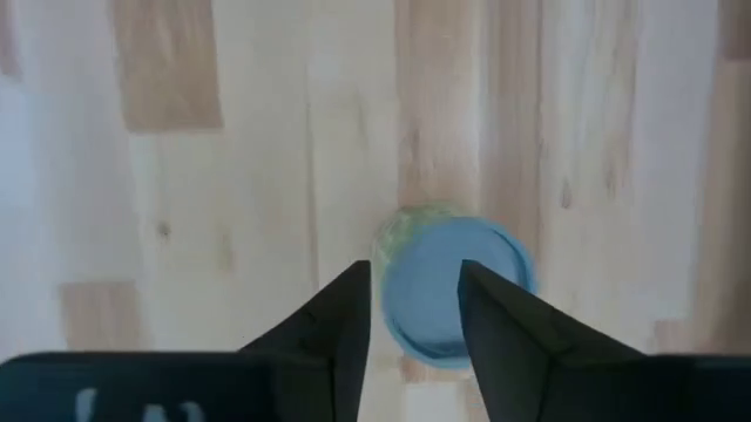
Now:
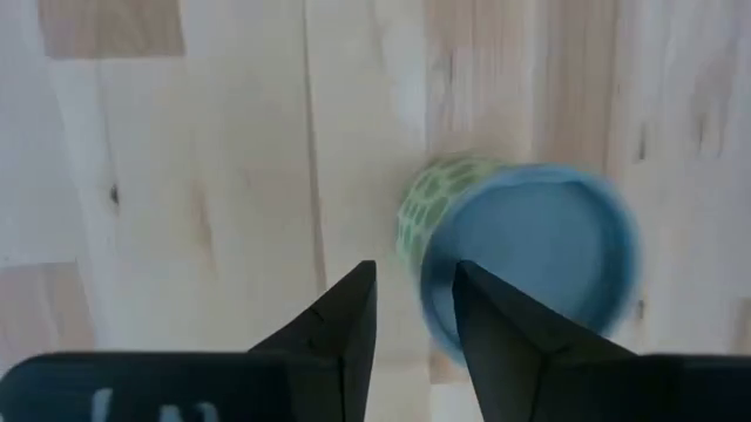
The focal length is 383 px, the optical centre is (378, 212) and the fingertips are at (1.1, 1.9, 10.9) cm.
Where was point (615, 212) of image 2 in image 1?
[522, 255]
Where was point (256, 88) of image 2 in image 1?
[273, 153]
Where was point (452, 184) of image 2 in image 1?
[413, 225]
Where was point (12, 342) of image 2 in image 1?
[73, 342]
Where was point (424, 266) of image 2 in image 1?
[389, 289]
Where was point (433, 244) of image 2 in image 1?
[397, 272]
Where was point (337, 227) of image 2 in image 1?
[328, 256]
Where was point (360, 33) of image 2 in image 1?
[349, 116]
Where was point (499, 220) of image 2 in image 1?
[439, 256]
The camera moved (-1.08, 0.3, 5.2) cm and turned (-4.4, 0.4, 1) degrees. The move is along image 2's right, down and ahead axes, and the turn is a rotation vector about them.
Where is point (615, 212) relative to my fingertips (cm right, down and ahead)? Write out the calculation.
In image 1: (522, 255)
Lens distortion: small
Without the rotation = (522, 255) rotated by (4.4, -0.4, -1) degrees = (519, 223)
Shift in x = 519 − 615 = -96 px
Pixels from centre = 519 − 378 = 141 px
Depth = (focal length × move right − pixels from centre × move ahead) / shift = (383 × (-1.08) − 141 × 5.2) / (-96) = (-413.64 − 733.2) / (-96) = -1146.84 / (-96) = 11.9 cm
Right of the camera = (x − centre x) × depth / focal length = (615 − 378) × 11.9 / 383 = 7.4 cm
Down from the camera = (y − centre y) × depth / focal length = (212 − 212) × 11.9 / 383 = 0.0 cm
Offset = (right, down, depth) − fingertips = (7.4, 0.0, 11.9) − (1.1, 1.9, 10.9) = (6.3, -1.9, 1.0) cm
Between the fingers? no
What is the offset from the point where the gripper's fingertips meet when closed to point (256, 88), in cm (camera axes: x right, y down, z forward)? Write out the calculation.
In image 1: (273, 153)
Lens distortion: small
Without the rotation = (273, 153) rotated by (4.4, -0.4, -1) degrees = (267, 124)
Shift in y = 124 − 88 = 36 px
Pixels from centre = 124 − 212 = -88 px
Depth = (focal length × move down − pixels from centre × move ahead) / shift = (383 × 0.3 − (-88) × 5.2) / 36 = (114.9 − (-457.6)) / 36 = 572.5 / 36 = 15.9 cm
Right of the camera = (x − centre x) × depth / focal length = (256 − 378) × 15.9 / 383 = -5.1 cm
Down from the camera = (y − centre y) × depth / focal length = (88 − 212) × 15.9 / 383 = -5.1 cm
Offset = (right, down, depth) − fingertips = (-5.1, -5.1, 15.9) − (1.1, 1.9, 10.9) = (-6.2, -7.0, 5.0) cm
Between the fingers? no
